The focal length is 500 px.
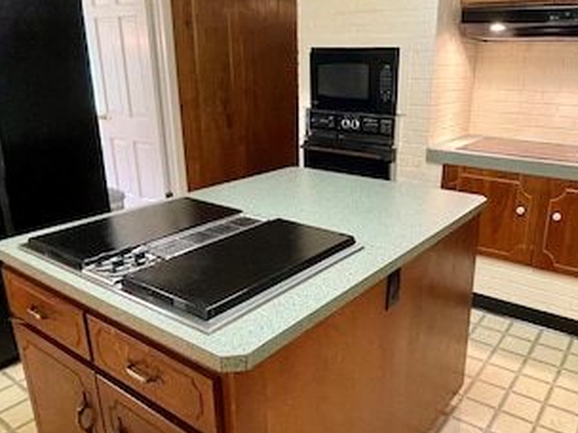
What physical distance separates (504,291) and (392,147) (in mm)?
1049

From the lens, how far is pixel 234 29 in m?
4.19

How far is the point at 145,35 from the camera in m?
3.79

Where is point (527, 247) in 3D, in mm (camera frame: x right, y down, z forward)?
(1283, 168, 2503)

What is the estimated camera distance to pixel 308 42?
3188mm

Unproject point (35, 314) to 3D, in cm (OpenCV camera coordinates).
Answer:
(-63, 25, 136)

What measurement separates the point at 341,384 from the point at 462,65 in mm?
2319

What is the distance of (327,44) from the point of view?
3092mm

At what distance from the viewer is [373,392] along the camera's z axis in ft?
4.48

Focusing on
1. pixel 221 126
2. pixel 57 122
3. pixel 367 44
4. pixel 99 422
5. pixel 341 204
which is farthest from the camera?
pixel 221 126

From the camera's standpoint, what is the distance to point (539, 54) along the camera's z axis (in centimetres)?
275

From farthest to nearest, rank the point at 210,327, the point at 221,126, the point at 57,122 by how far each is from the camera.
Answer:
the point at 221,126 → the point at 57,122 → the point at 210,327

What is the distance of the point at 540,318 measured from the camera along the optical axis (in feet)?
8.57

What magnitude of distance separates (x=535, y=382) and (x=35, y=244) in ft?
6.83

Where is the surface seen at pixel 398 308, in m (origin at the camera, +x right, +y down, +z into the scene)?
(0.32, 0.26, 1.38)

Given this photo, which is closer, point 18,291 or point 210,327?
point 210,327

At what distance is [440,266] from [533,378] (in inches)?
42.8

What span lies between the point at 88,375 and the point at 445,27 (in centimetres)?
241

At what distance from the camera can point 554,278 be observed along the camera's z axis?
249cm

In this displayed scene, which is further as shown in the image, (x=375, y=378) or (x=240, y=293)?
(x=375, y=378)

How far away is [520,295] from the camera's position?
2636 millimetres

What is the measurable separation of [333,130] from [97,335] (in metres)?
2.24

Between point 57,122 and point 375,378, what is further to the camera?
point 57,122
